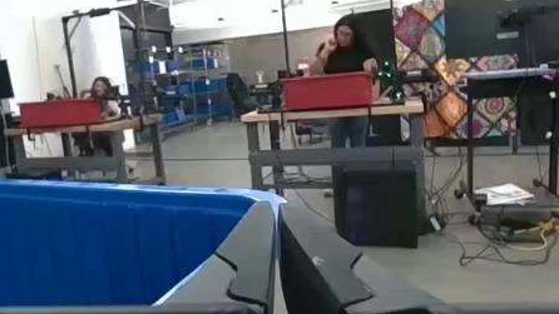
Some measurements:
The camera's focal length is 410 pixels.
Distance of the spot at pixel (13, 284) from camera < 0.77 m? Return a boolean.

true

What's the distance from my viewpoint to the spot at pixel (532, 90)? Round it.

Maybe 2.8 m.

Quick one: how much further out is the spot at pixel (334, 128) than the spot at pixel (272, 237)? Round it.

Depth difference is 3.0 m.

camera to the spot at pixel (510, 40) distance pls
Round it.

2.9 m from the camera.

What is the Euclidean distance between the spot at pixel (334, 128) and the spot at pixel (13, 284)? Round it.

The distance is about 2.9 m.

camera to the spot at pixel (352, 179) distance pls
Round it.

That's 2.6 m.

